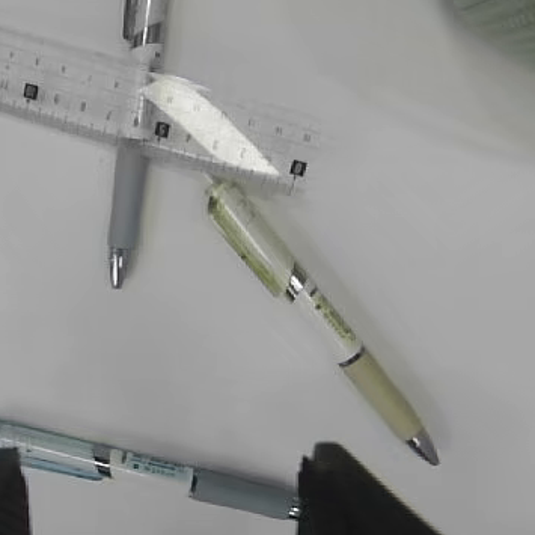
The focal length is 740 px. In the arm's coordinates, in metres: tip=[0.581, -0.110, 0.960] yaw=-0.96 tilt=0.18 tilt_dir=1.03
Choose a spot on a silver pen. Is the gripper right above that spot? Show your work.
Silver pen: at (149, 35)
Going straight down, the gripper lands at: (185, 268)
Error right in the image ≈ -0.012 m
Error up in the image ≈ 0.082 m
Image right, in the arm's axes = (cos(yaw), sin(yaw)) = (cos(-0.96), sin(-0.96)) = (0.574, -0.819)
Image up, in the arm's axes = (-sin(yaw), cos(yaw)) = (0.819, 0.574)
Move = error right · image right + error up · image up = -0.012 · (0.574, -0.819) + 0.082 · (0.819, 0.574) = (0.060, 0.057) m
Target = tip + move = (0.581, -0.110) + (0.060, 0.057) = (0.641, -0.053) m
Length of the move = √(0.060² + 0.057²) = 0.083 m
Lined up (within 0.02 m)? 0.083 ≥ 0.02, so no
